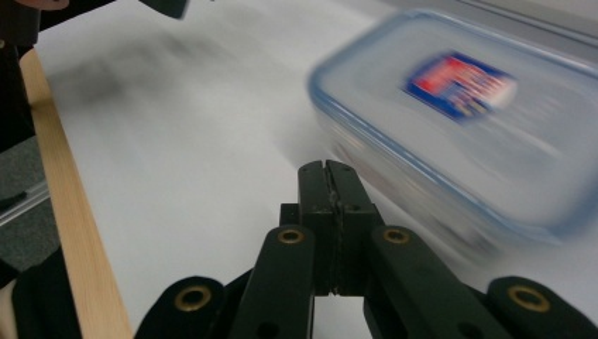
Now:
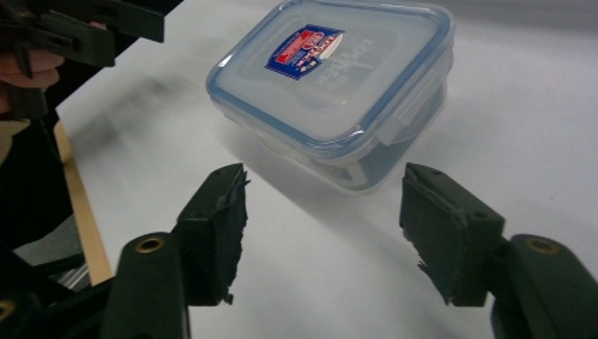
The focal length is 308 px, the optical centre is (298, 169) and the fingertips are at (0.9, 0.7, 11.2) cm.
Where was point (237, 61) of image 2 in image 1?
[351, 66]
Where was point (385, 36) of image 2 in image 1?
[577, 101]
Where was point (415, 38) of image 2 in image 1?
out of view
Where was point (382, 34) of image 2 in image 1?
[573, 98]
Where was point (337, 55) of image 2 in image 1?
[515, 108]
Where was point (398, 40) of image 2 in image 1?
[595, 112]
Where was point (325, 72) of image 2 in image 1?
[501, 126]
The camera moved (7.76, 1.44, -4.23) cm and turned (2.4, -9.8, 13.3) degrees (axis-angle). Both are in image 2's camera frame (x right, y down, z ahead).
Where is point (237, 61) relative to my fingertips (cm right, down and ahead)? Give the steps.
Same point in image 1: (351, 66)
Lens distortion: small
Corrected for the turn = (351, 66) rotated by (-2.4, 9.8, -13.3) degrees = (381, 61)
Shift in x = 381 - 237 = 144 px
Pixels from centre = 381 - 298 = 83 px
Depth = (focal length * move right - pixels from centre * move ahead) / shift = (308 * 7.76 - 83 * (-4.23)) / 144 = (2390.08 - (-351.09)) / 144 = 2741.17 / 144 = 19.0 cm
Right of the camera = (x - centre x) * depth / focal length = (237 - 298) * 19.0 / 308 = -3.8 cm
Down from the camera = (y - centre y) * depth / focal length = (61 - 169) * 19.0 / 308 = -6.7 cm
From the fingertips = (right, down, depth) - fingertips = (-3.8, -6.7, 19.0) - (0.9, 0.7, 11.2) = (-4.7, -7.4, 7.8) cm
Would the fingertips close on that exact spot? no
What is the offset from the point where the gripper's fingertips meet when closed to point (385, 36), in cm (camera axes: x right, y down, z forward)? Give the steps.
Same point in image 1: (577, 101)
Lens distortion: small
Corrected for the turn = (577, 101) rotated by (-2.4, 9.8, -13.3) degrees = (658, 23)
Shift in x = 658 - 385 = 273 px
Pixels from centre = 658 - 298 = 360 px
Depth = (focal length * move right - pixels from centre * move ahead) / shift = (308 * 7.76 - 360 * (-4.23)) / 273 = (2390.08 - (-1522.8)) / 273 = 3912.88 / 273 = 14.3 cm
Right of the camera = (x - centre x) * depth / focal length = (385 - 298) * 14.3 / 308 = 4.0 cm
Down from the camera = (y - centre y) * depth / focal length = (36 - 169) * 14.3 / 308 = -6.2 cm
From the fingertips = (right, down, depth) - fingertips = (4.0, -6.2, 14.3) - (0.9, 0.7, 11.2) = (3.1, -6.9, 3.1) cm
Would the fingertips close on that exact spot? no
